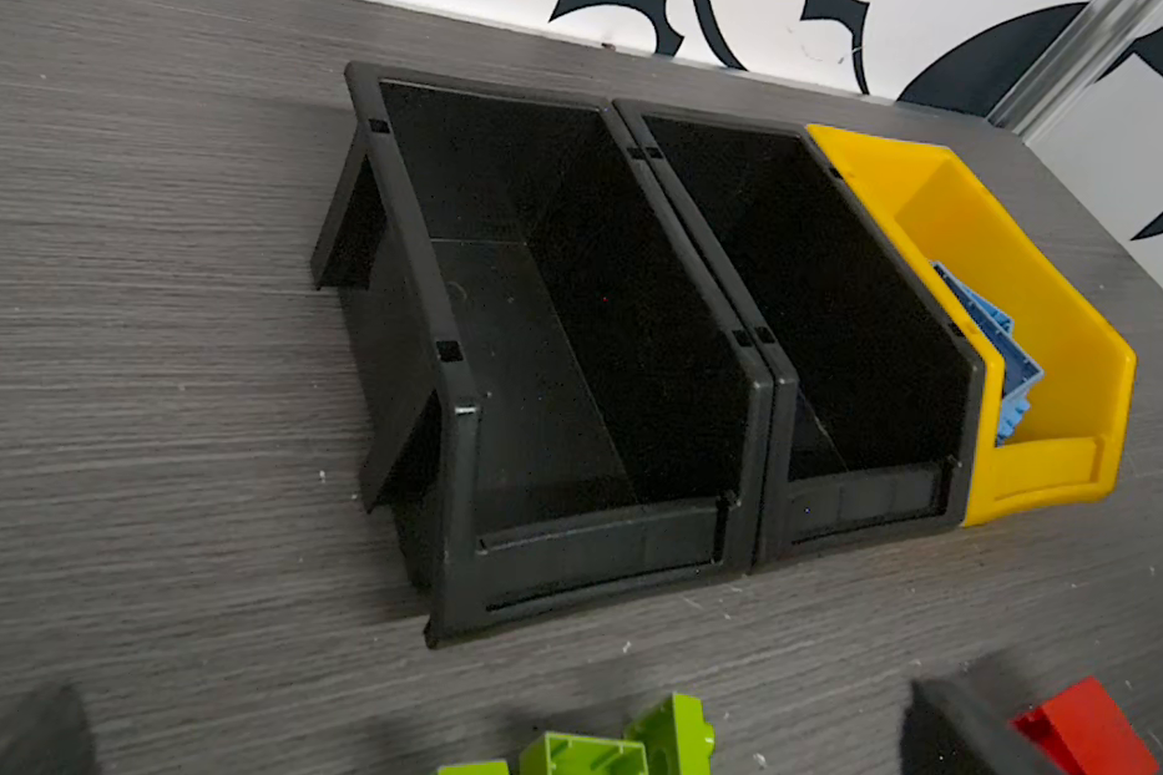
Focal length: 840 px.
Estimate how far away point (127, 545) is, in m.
0.245
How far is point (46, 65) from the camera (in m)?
0.366
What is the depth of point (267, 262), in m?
0.339
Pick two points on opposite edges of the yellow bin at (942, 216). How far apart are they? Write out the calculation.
Real size ≈ 18.5 cm
Edge pixels: (933, 146), (1074, 503)
Apparent size = sqrt((1074 - 933)^2 + (503 - 146)^2) = 384 px
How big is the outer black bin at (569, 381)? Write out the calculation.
Real size ≈ 18.0 cm
Edge pixels: (482, 88), (604, 597)
Apparent size = sqrt((604 - 482)^2 + (597 - 88)^2) = 523 px
